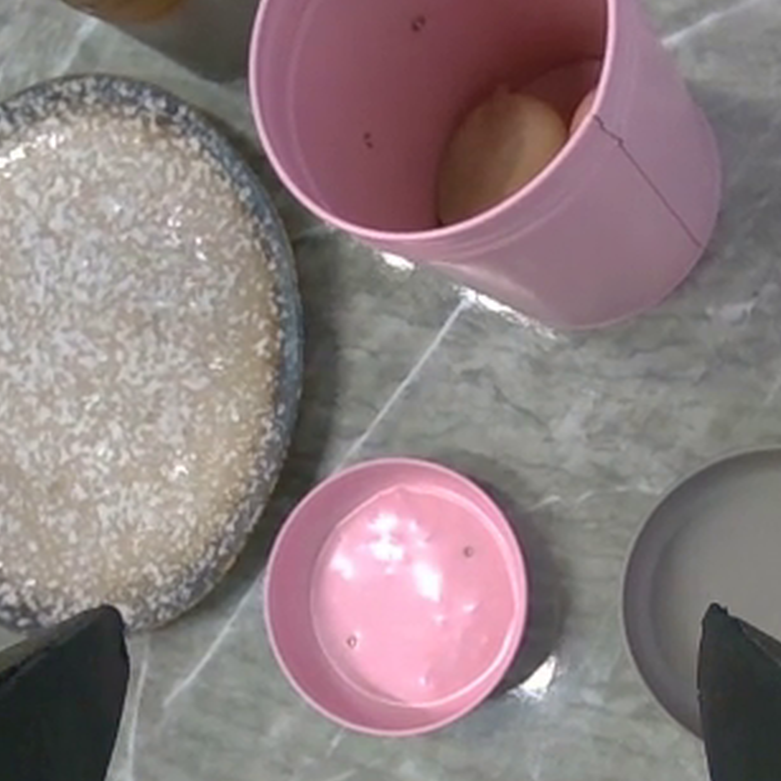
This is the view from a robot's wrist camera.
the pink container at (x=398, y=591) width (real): 109 millimetres
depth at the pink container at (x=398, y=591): 427 millimetres
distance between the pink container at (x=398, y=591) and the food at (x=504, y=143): 185 millimetres
